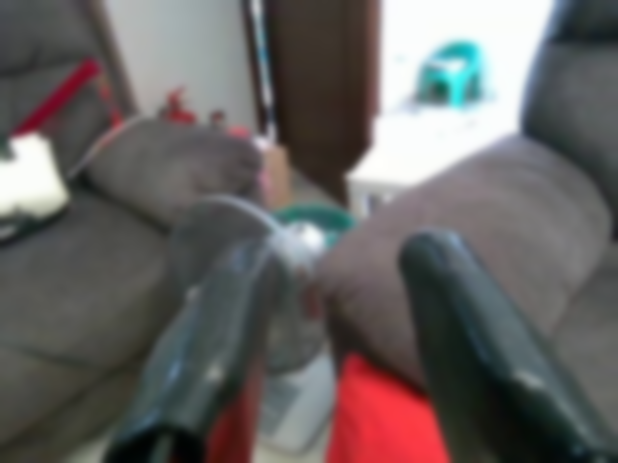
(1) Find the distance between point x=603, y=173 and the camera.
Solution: 69.5 cm
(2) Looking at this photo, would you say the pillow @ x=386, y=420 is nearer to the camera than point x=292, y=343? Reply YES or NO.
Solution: YES
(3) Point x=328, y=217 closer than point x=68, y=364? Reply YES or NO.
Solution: NO
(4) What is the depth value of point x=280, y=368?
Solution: 69.6 cm
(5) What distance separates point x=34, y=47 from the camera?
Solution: 98.8 cm
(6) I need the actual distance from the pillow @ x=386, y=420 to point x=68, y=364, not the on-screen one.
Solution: 56.1 cm
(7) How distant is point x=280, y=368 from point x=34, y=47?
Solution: 100.6 cm
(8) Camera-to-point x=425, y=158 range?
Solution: 125.2 cm
